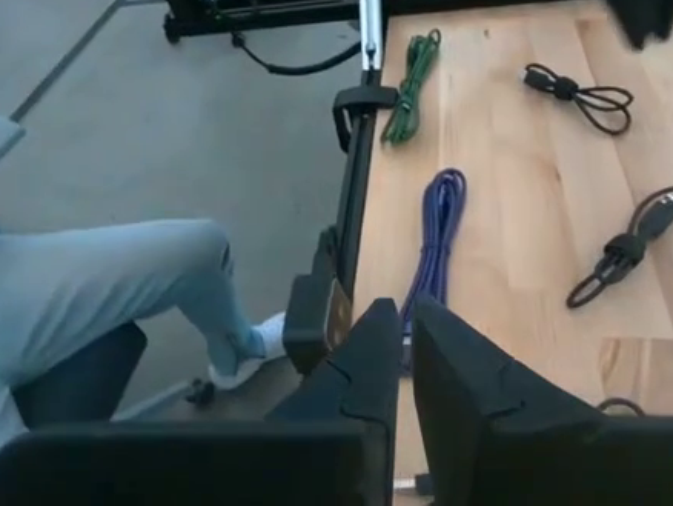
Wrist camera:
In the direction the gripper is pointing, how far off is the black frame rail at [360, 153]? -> Around 339 mm to go.
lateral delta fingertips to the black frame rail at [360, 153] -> For the black frame rail at [360, 153]: 8 mm left.
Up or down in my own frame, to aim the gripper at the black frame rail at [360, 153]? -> In the gripper's own frame, pointing straight at the black frame rail at [360, 153] requires the gripper to move down.
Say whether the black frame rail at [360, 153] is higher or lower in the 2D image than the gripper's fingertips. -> The black frame rail at [360, 153] is higher in the 2D image.
